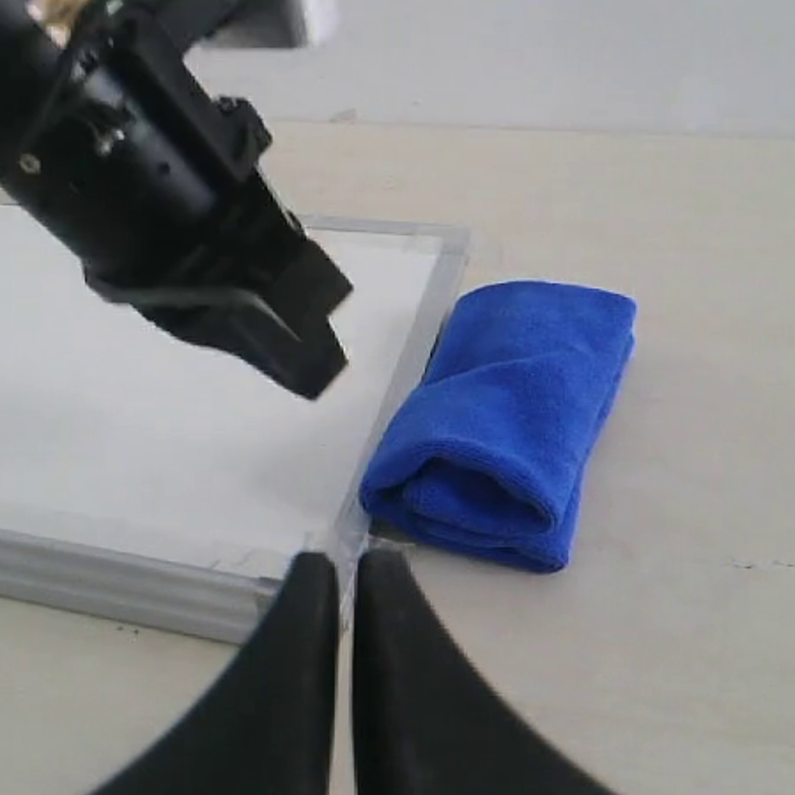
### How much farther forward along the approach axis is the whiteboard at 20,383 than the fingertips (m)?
0.236 m

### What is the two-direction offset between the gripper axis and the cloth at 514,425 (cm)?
right: 5.3 cm and down: 3.8 cm

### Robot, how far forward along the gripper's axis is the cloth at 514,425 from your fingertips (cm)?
15.1 cm

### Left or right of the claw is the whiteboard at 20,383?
left

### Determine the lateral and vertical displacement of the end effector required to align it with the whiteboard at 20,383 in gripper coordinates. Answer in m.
left: 0.133 m and down: 0.055 m

